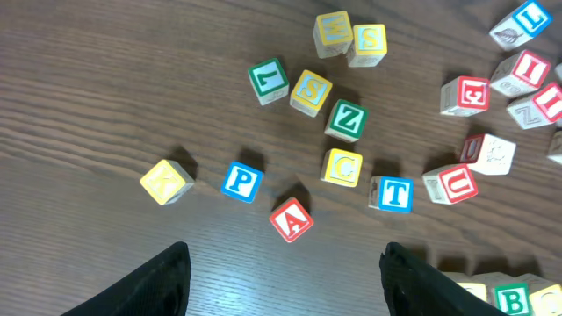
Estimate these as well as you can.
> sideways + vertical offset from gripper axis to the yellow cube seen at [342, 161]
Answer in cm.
right by 5.5; down by 4.5
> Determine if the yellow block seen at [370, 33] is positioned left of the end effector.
no
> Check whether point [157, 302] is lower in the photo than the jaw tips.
yes
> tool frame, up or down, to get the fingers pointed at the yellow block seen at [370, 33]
up
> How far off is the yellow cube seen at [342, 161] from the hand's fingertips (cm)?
17.5
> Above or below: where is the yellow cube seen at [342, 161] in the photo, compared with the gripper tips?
above
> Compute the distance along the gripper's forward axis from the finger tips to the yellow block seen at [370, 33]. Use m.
0.223
